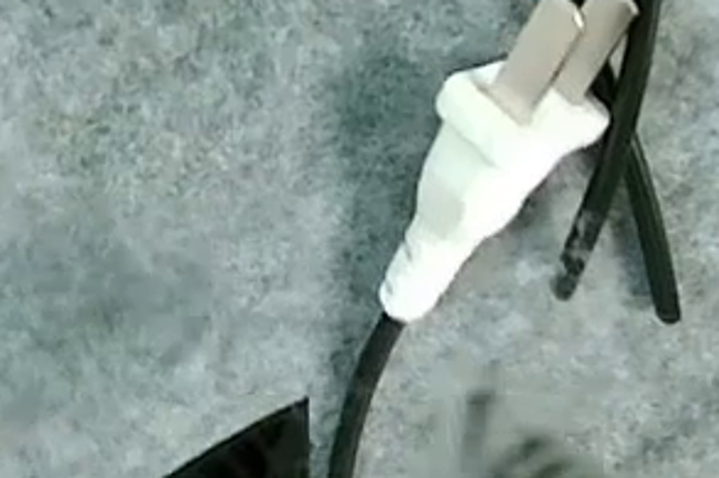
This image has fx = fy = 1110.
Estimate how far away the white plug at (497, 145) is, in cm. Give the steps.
Real span ≈ 1.7 cm
Opposite edges: (442, 91), (539, 186)
Span in pixels = √((539 − 442)² + (186 − 91)²) = 136 px
Distance from the camera = focal length × real span / span in pixels = 1110 × 1.7 / 136 = 13.9 cm
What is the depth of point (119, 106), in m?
0.144
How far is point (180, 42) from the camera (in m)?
0.140
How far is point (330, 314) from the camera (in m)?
0.164
